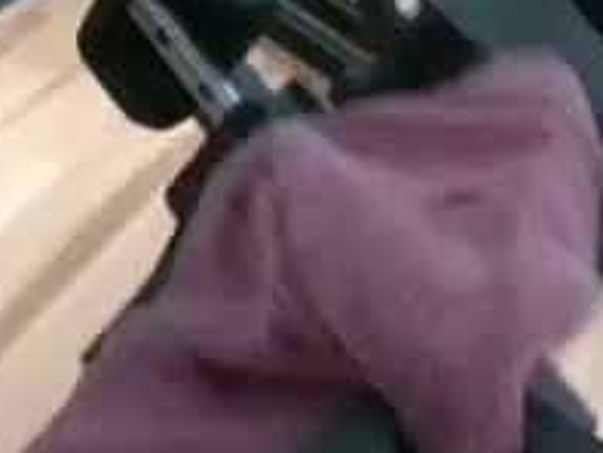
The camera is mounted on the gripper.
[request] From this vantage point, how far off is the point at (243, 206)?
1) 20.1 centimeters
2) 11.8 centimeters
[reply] 2) 11.8 centimeters
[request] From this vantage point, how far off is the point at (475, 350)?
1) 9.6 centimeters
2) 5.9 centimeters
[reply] 1) 9.6 centimeters
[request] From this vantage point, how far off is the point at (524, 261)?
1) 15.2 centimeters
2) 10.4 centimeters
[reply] 2) 10.4 centimeters
